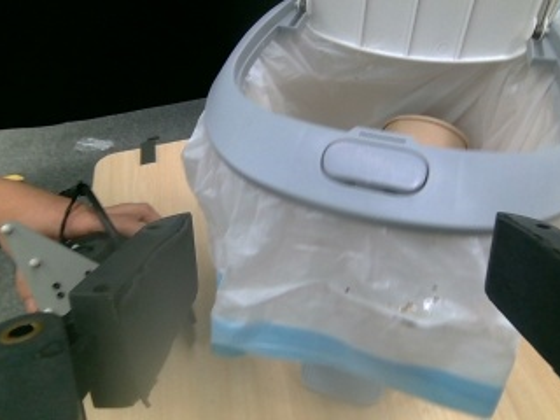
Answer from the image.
matt paper cup pixel ... [424, 132]
depth difference (the surface at [27, 95] farther than the surface at [161, 177]) (millimeters) ... 832
the surface at [359, 286] depth from viewpoint (millimeters) ... 164
the bin at [401, 188] distance to camera (millimeters) ... 140
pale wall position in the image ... no pale wall in view
